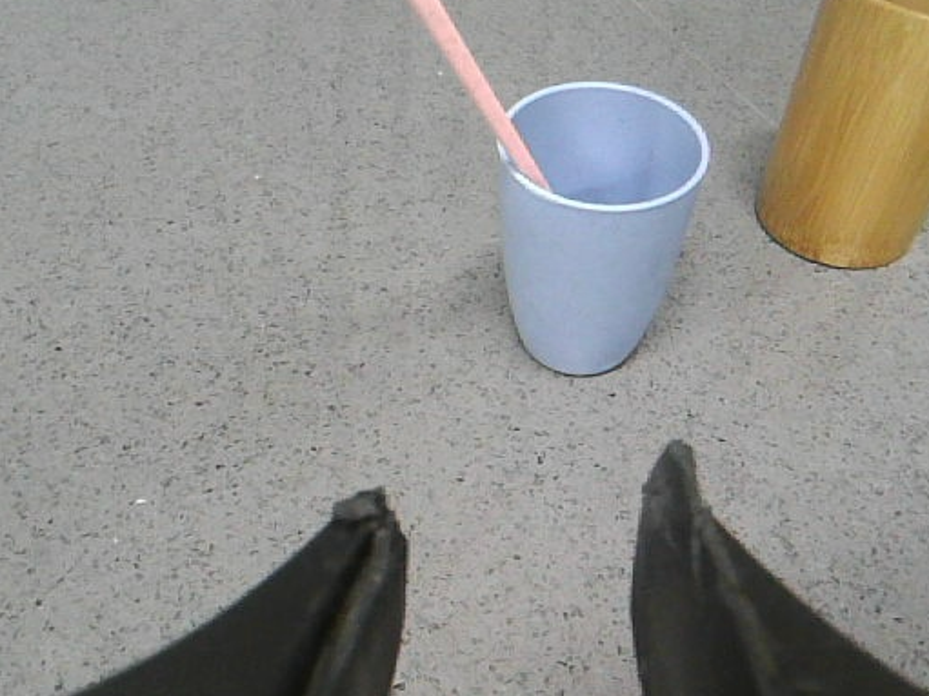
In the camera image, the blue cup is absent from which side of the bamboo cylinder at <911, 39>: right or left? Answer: Right
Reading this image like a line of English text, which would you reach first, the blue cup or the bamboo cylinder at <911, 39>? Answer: The blue cup
